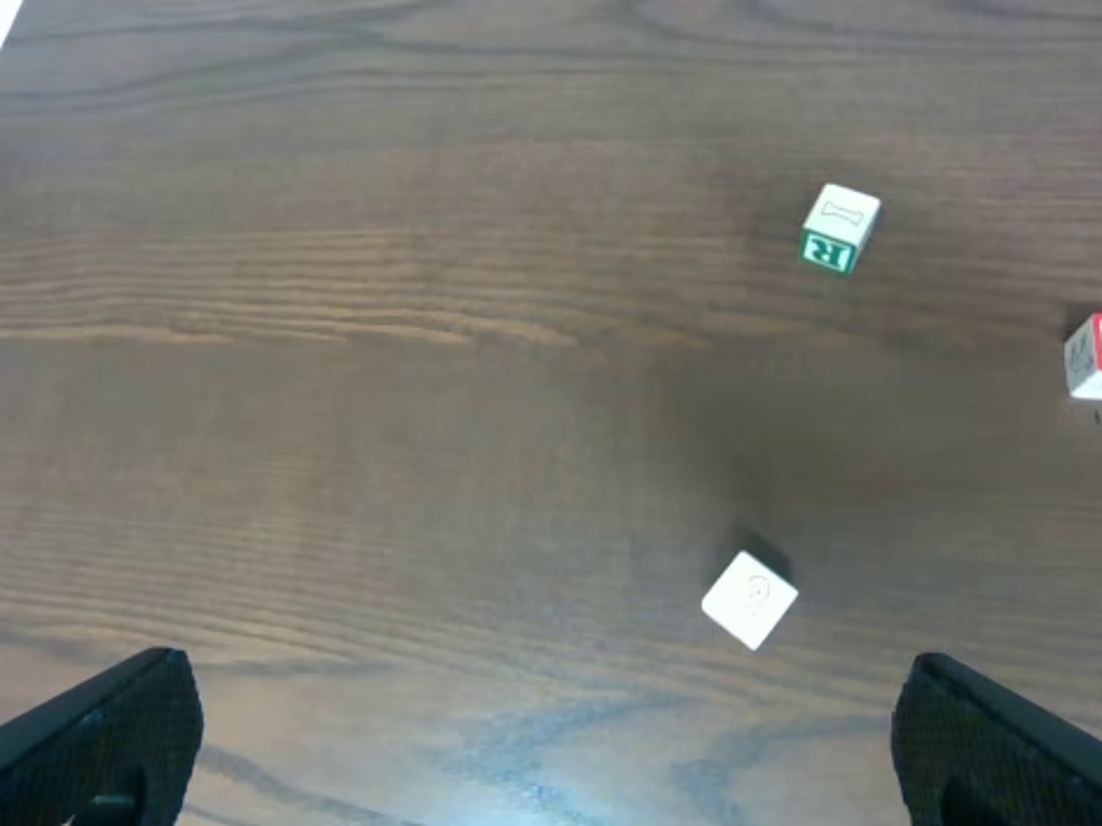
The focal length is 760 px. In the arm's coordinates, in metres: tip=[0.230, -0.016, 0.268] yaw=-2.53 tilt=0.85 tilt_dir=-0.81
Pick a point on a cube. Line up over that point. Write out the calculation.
Cube: at (843, 218)
Going straight down, the gripper lands at: (639, 719)
Error right in the picture ~ 0.116 m
Error up in the picture ~ 0.237 m
Picture right, in the arm's axes = (cos(yaw), sin(yaw)) = (cos(-2.53), sin(-2.53)) = (-0.819, -0.574)
Picture up, in the arm's axes = (-sin(yaw), cos(yaw)) = (0.574, -0.819)
Move = error right * picture right + error up * picture up = 0.116 * (-0.819, -0.574) + 0.237 * (0.574, -0.819) = (0.041, -0.261) m
Goal = tip + move = (0.230, -0.016) + (0.041, -0.261) = (0.271, -0.277) m
Length of the move = sqrt(0.041**2 + (-0.261)**2) = 0.264 m
Lined up to begin with (within 0.02 m)? 0.264 >= 0.02, so no
